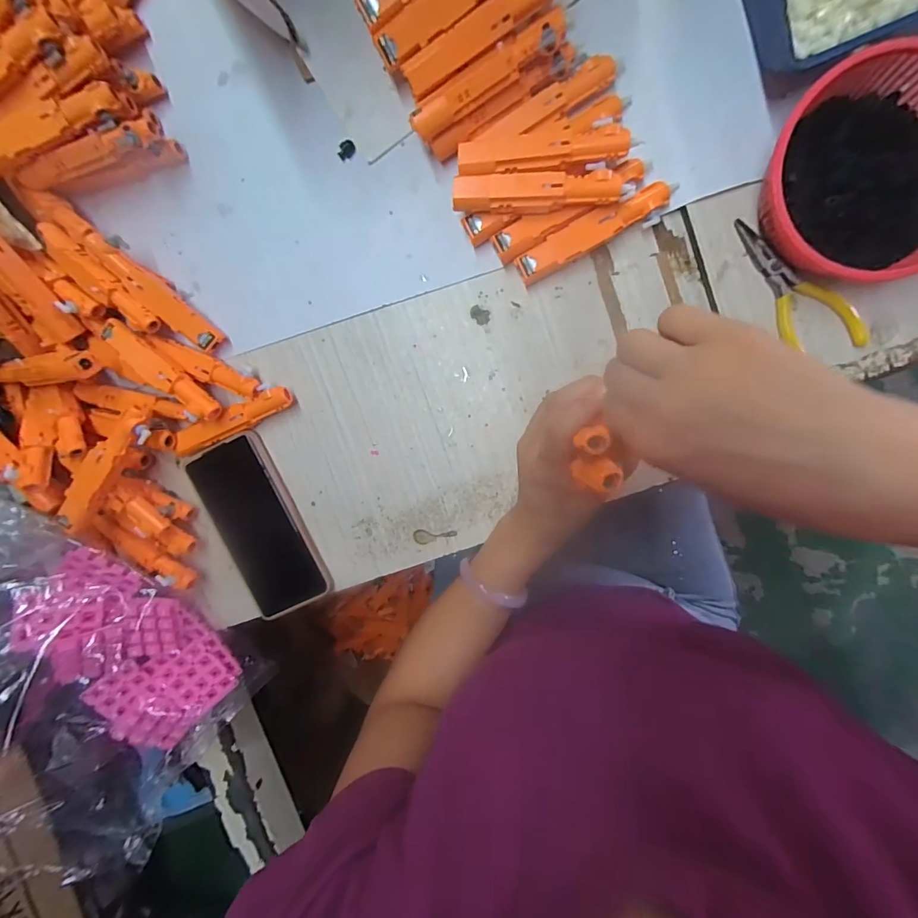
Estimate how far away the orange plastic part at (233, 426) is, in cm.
37.9
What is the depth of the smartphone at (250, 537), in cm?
39.0
